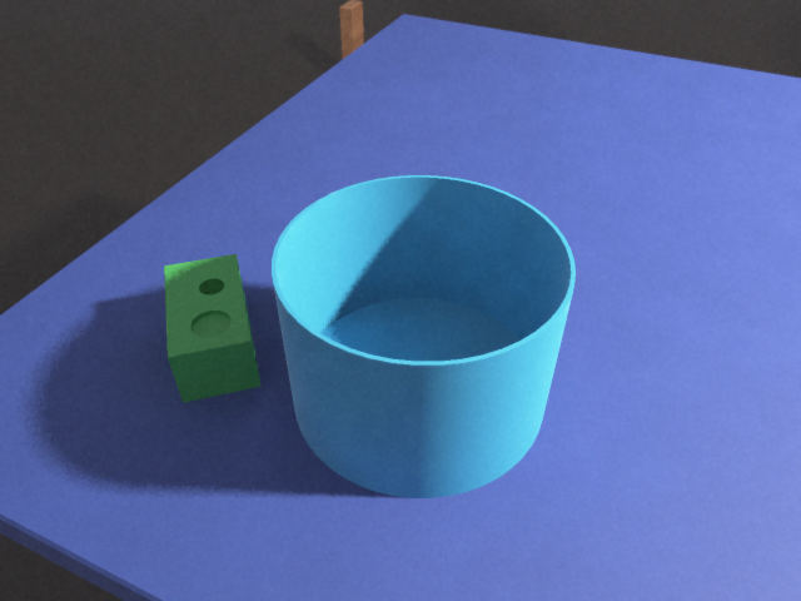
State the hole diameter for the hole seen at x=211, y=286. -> 17 mm
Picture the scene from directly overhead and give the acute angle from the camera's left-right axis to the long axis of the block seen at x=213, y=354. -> 74°
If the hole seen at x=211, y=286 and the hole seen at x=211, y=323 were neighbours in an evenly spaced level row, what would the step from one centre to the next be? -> 36 mm
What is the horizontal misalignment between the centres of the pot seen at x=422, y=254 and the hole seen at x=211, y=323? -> 132 mm
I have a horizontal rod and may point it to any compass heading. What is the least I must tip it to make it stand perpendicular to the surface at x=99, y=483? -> 90°
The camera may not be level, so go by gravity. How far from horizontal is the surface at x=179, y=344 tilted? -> 0°
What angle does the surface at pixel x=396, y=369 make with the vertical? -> 1°
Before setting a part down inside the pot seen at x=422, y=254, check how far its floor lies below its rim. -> 102 mm
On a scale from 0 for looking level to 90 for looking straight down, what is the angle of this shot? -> 42°
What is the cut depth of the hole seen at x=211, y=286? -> 11 mm
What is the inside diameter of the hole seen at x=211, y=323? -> 25 mm
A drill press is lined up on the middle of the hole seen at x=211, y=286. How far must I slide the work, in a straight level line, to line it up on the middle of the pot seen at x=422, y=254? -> 147 mm
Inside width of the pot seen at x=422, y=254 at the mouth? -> 157 mm
